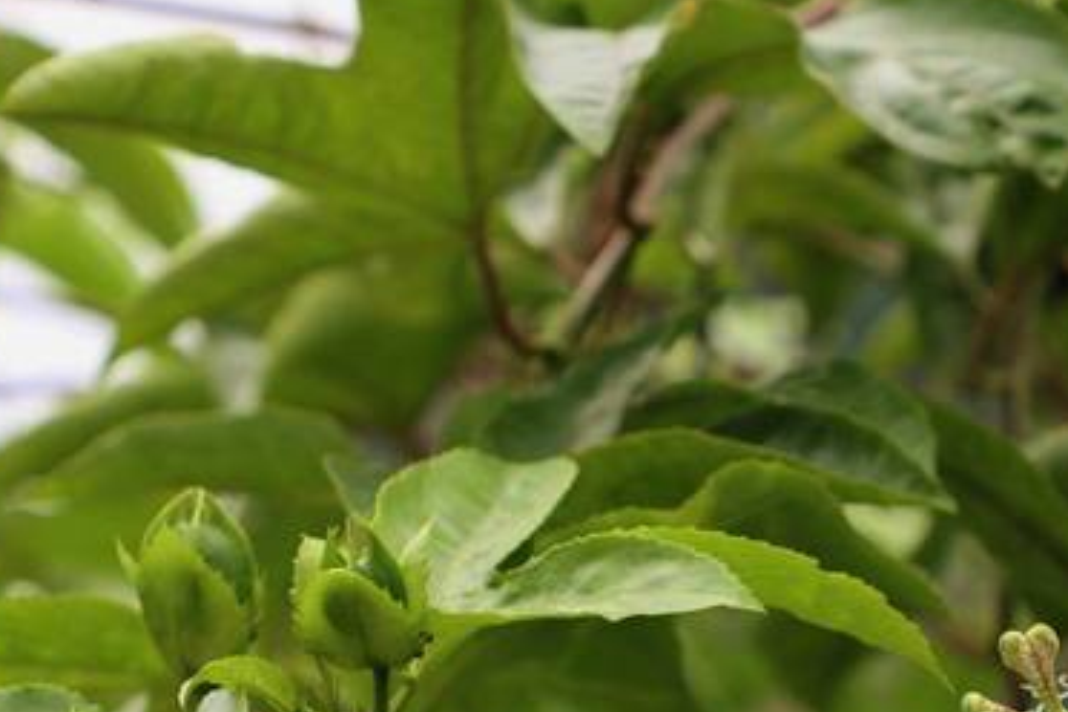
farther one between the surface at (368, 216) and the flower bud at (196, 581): The surface at (368, 216).
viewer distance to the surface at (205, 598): 445 millimeters.
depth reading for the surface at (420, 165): 542 millimeters.
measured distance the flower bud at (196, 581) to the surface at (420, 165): 119 millimeters.
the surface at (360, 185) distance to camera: 544 millimeters.
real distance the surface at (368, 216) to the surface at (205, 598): 126 millimeters.
